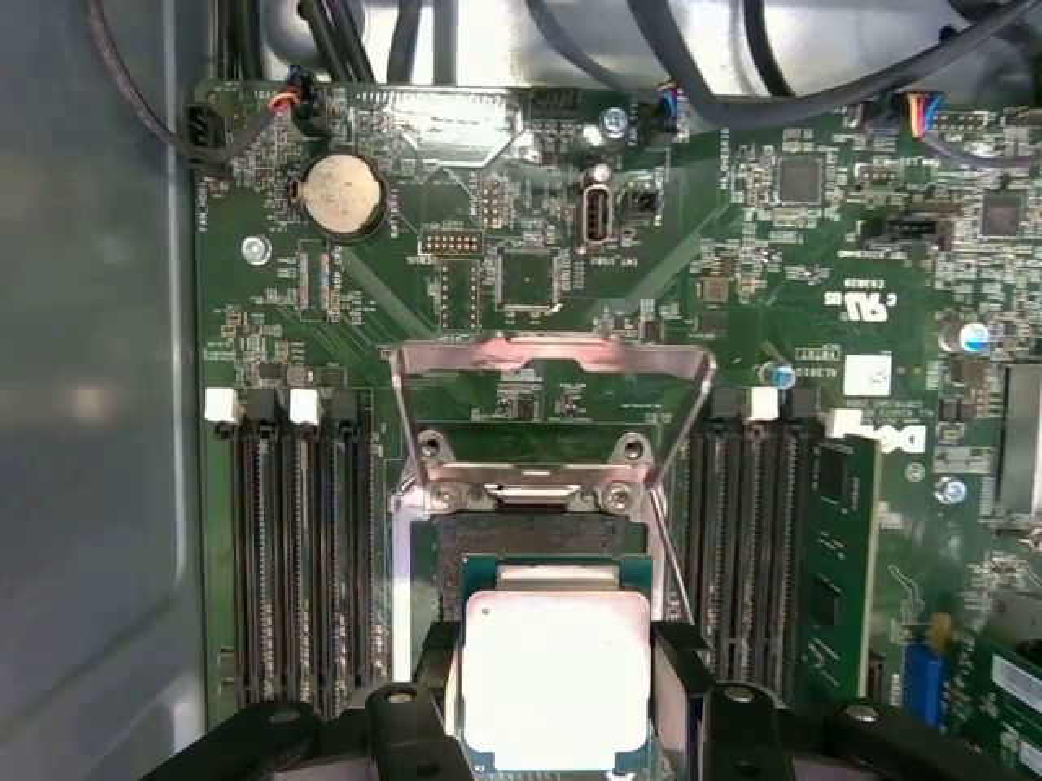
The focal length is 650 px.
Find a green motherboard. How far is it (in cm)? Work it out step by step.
Position in the image: (816, 253)
Edges: (207, 405), (1004, 383)
Size in the image = √((1004 − 207)² + (405 − 383)²) = 797 px
Physical size ≈ 21.8 cm
Depth = focal length × physical size / size in the image = 650 × 21.8 / 797 = 17.8 cm
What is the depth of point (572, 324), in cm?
17.8
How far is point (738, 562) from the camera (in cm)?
18.2
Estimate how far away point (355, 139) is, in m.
0.171
